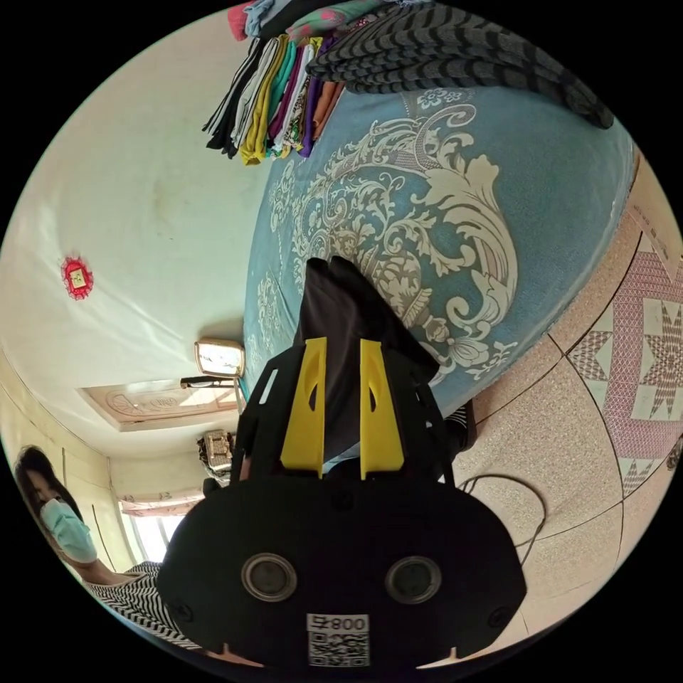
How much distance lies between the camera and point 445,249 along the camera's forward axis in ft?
0.517

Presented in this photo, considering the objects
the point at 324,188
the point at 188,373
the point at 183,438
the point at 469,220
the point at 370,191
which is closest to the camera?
the point at 469,220

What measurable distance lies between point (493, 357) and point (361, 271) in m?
0.204

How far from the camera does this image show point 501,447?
596 mm

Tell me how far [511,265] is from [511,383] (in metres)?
0.704

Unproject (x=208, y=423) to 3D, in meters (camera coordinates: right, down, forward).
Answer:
(-2.008, 1.141, 2.443)

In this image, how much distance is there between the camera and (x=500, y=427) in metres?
0.609

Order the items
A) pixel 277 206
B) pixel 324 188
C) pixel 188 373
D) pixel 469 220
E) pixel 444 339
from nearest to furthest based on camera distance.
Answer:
pixel 469 220, pixel 444 339, pixel 324 188, pixel 277 206, pixel 188 373

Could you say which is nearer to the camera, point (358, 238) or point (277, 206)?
point (358, 238)

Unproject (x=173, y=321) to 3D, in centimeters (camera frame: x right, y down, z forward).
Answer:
(-124.9, -18.8, 113.9)

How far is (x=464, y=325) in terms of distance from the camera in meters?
0.162

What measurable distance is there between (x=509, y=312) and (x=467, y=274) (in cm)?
5.1

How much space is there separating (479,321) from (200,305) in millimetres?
1543

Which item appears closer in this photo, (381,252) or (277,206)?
(381,252)

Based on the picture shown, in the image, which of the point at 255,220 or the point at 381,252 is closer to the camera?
the point at 381,252

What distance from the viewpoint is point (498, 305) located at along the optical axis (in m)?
0.137

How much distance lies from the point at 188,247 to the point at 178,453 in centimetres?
392.0

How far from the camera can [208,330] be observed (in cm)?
136.0

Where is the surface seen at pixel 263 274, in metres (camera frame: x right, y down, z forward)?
(-0.353, -0.320, 0.805)

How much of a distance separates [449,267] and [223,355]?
1.747 metres

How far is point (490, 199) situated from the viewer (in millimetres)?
110

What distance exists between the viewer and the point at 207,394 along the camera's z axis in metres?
2.074

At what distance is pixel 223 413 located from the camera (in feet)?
8.506
